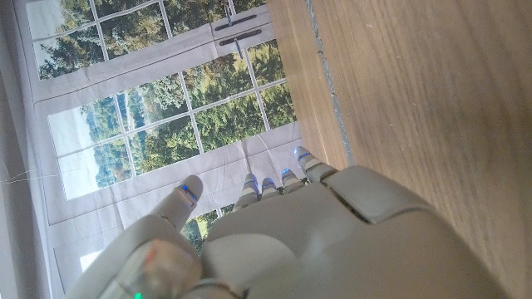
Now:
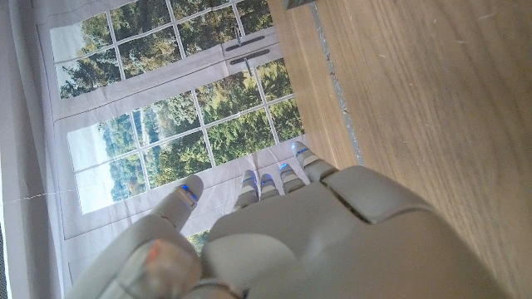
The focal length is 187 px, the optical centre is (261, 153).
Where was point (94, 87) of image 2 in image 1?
[75, 68]
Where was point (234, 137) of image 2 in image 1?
[223, 123]
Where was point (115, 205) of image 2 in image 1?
[101, 191]
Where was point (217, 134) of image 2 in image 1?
[205, 119]
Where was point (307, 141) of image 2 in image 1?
[299, 129]
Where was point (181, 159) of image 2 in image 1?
[168, 144]
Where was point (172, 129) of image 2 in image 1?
[158, 114]
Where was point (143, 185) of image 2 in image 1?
[129, 171]
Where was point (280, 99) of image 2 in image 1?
[272, 83]
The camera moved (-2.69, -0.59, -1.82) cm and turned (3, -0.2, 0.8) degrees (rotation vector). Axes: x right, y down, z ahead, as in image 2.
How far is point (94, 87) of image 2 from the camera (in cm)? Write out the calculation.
Same point in image 1: (75, 68)
Lens distortion: small, but non-square pixels can throw off triangulation
Depth by eye: about 57.4 cm
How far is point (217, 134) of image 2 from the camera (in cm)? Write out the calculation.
Same point in image 1: (205, 119)
Lens distortion: small
With the camera's turn undone = (205, 119) rotated by (-3, 0.2, -0.8) degrees = (206, 130)
Disparity in x = 206 - 217 = -11 px
Pixels from centre = 206 - 261 = -55 px
Depth = (focal length * move right - pixels from centre * move ahead) / disparity = (187 * (-2.69) - (-55) * (-1.82)) / (-11) = (-503.03 - 100.1) / (-11) = -603.13 / (-11) = 54.8 cm
